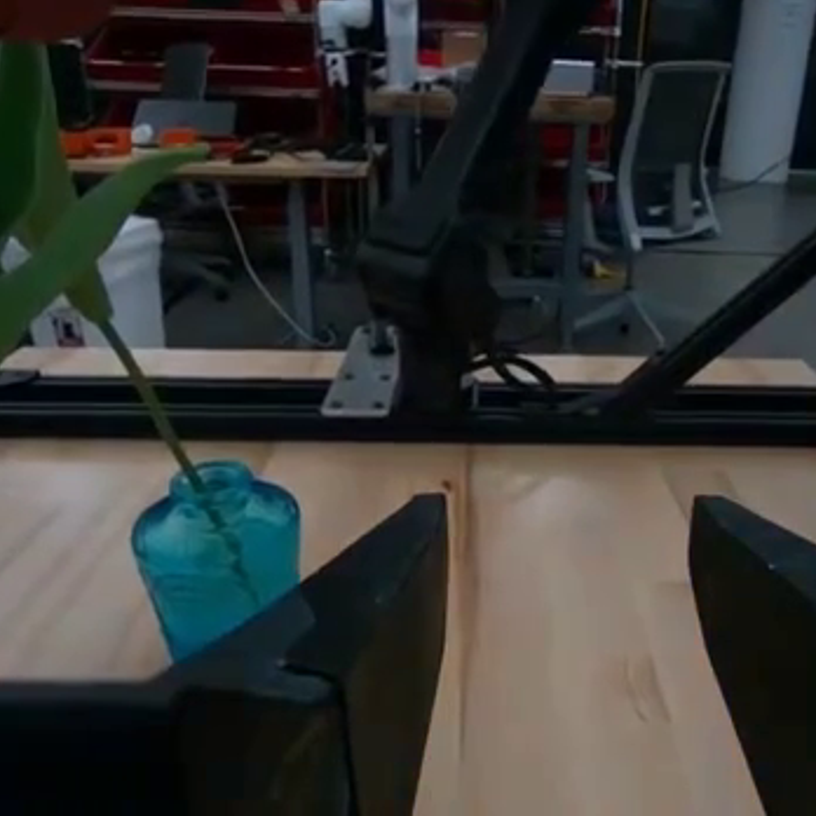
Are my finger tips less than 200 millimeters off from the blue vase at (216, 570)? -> nope
